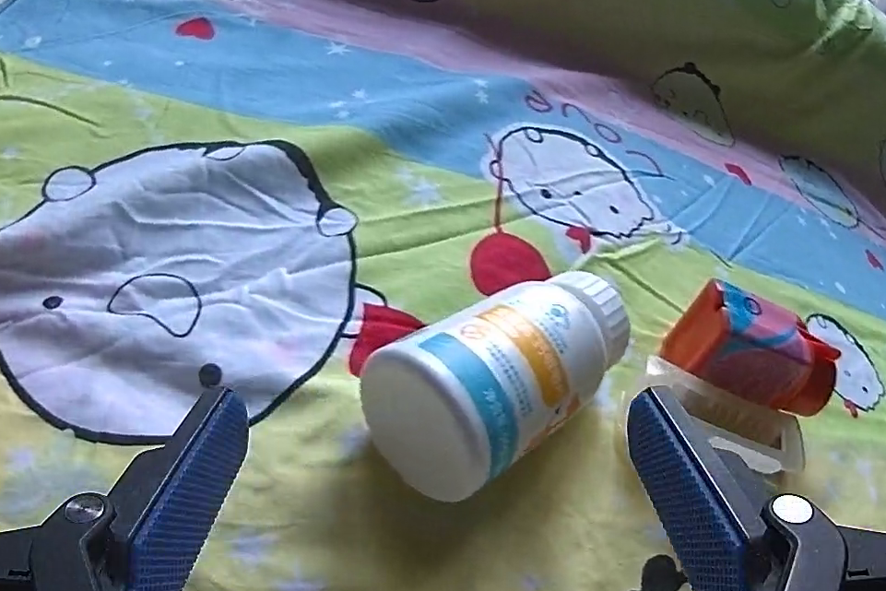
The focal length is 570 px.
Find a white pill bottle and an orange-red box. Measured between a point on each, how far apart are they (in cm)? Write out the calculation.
White pill bottle: pixel (497, 380), depth ≈ 15.4 cm
Orange-red box: pixel (746, 348), depth ≈ 20.4 cm
Gap in the image plane ≈ 10.8 cm
Depth gap = 20.4 - 15.4 = 5.0 cm
Straight-line distance = √(gap in the image plane² + depth gap²) = √(10.8² + 5.0²) = 11.9 cm
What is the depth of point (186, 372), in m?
0.176
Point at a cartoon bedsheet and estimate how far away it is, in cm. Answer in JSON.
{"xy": [170, 182], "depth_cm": 21.9}
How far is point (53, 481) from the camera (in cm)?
13.2
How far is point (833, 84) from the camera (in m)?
0.500
